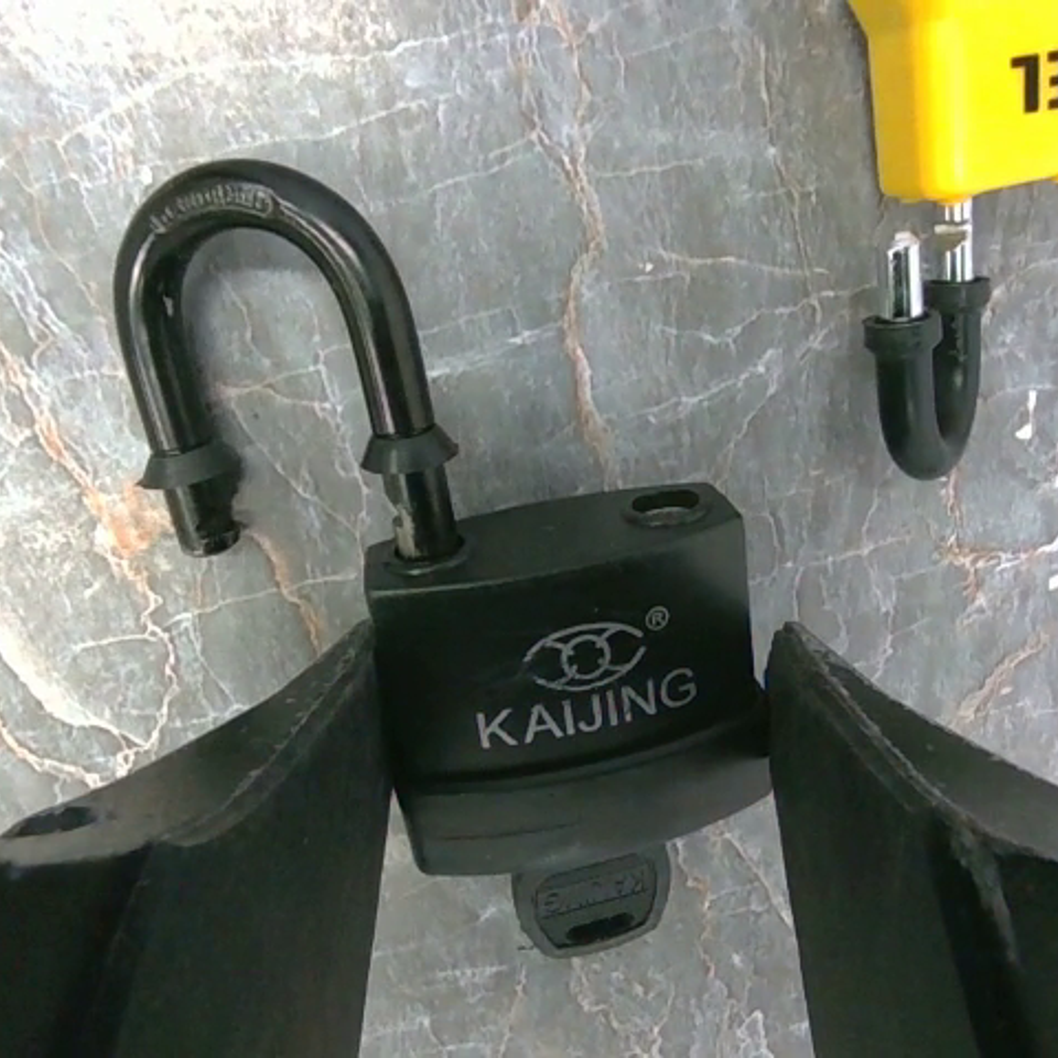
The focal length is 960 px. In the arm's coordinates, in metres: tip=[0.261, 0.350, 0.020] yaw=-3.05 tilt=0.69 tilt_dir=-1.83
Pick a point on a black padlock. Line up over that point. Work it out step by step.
Black padlock: pixel (558, 611)
Going straight down, the gripper lands at: (587, 639)
Offset right in the image ≈ -0.009 m
Offset up in the image ≈ 0.012 m
Image right, in the arm's axes = (cos(yaw), sin(yaw)) = (cos(-3.05), sin(-3.05)) = (-0.996, -0.091)
Image up, in the arm's axes = (-sin(yaw), cos(yaw)) = (0.091, -0.996)
Move = offset right * image right + offset up * image up = -0.009 * (-0.996, -0.091) + 0.012 * (0.091, -0.996) = (0.010, -0.011) m
Target = tip + move = (0.261, 0.350) + (0.010, -0.011) = (0.271, 0.339) m
Distance to move = sqrt(0.010^2 + (-0.011)^2) = 0.015 m
Already lined up (within 0.02 m)? 0.015 < 0.02, so yes
